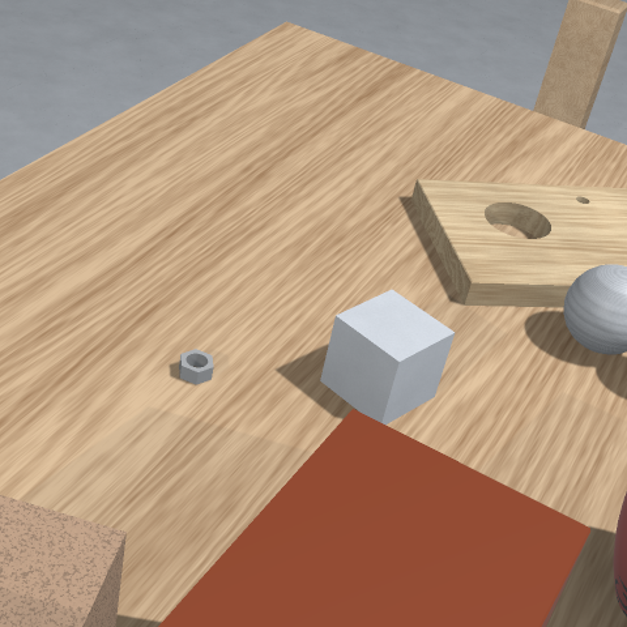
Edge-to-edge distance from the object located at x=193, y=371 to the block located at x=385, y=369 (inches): 1.8
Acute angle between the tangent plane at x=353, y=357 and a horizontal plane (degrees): 90
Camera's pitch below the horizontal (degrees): 35
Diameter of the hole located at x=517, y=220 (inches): 1.3
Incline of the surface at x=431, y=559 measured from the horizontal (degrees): 0
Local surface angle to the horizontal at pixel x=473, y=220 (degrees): 0
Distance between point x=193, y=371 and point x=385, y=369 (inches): 3.0
